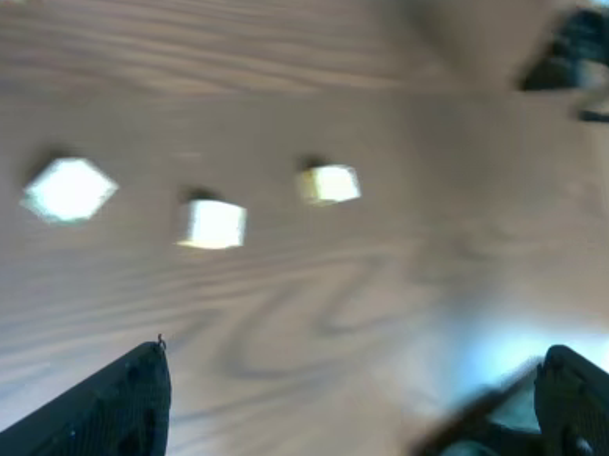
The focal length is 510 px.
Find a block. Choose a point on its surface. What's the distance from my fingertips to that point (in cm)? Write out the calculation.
Where the fingertips would meet: at (349, 370), depth ≈ 9.5 cm
Block: at (213, 218), depth ≈ 38.4 cm
Ahead = object depth - fingertip depth = 38.4 - 9.5 = 28.9 cm
Right of the fingertips ≈ -10.5 cm
Down from the fingertips ≈ -1.2 cm
Straight-line distance = √(ahead² + right² + down²) = √(28.9² + (-10.5)² + (-1.2)²) = 30.8 cm
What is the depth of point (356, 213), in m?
0.523
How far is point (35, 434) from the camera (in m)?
0.061
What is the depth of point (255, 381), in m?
0.413
